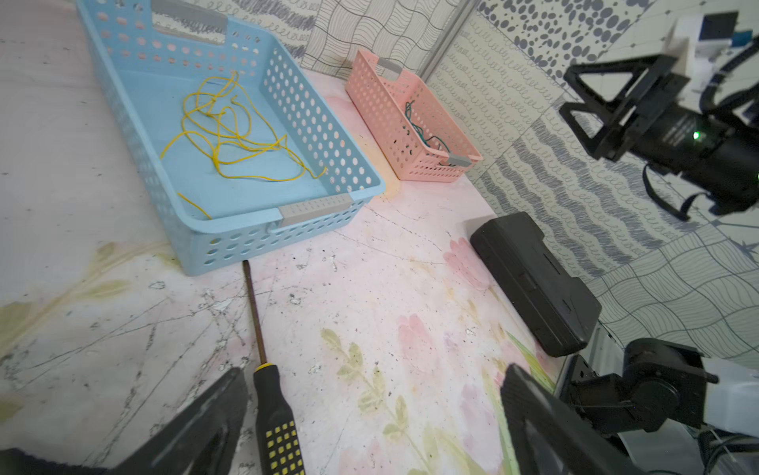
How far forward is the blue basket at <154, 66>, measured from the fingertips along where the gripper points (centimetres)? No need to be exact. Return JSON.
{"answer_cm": 31}
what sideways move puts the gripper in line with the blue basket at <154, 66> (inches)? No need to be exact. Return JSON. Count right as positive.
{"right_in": -11}
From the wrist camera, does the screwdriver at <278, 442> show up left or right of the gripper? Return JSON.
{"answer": "left"}
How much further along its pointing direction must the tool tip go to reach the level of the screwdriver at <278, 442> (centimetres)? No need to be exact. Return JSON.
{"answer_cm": 4}
